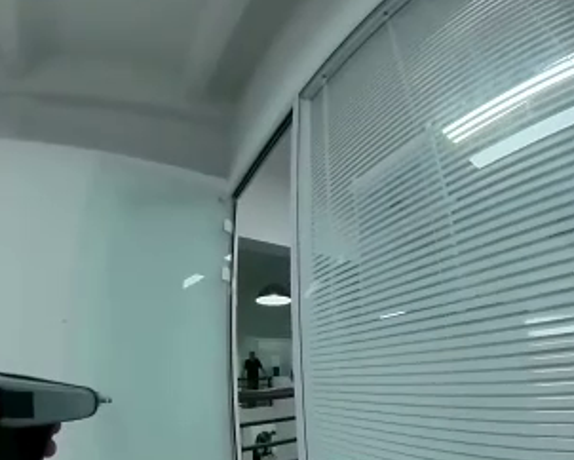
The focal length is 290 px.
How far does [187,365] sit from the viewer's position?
1496mm

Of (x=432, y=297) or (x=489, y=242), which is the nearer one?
(x=489, y=242)

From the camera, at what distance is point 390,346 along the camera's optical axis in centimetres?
60.0

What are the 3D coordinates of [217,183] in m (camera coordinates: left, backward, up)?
(0.483, -2.117, 0.332)

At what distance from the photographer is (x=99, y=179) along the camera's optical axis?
172.5 cm

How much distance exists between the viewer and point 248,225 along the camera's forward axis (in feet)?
7.596

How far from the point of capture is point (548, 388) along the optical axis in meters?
0.287

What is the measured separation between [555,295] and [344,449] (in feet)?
2.145

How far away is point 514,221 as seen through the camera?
1.437 ft

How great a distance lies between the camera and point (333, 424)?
26.74 inches

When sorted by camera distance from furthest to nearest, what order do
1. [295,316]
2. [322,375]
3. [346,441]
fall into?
[295,316]
[322,375]
[346,441]

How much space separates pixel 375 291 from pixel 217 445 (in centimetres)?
141.8

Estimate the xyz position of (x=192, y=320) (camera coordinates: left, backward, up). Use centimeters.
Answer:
(56.6, -163.4, -50.0)

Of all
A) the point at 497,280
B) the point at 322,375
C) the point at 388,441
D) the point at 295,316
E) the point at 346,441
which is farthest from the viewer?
the point at 295,316

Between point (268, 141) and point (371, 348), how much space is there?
51.00 inches

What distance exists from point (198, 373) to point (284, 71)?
5.759 feet

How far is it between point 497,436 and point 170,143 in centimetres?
246.9

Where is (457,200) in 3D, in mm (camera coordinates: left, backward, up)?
(-353, -561, 81)

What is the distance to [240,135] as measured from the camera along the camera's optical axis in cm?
217.1

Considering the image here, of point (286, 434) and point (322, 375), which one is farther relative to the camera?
point (286, 434)

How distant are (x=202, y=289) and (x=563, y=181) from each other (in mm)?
1748

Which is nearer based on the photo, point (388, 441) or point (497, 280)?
point (497, 280)

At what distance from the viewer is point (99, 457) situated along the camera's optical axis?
1062mm
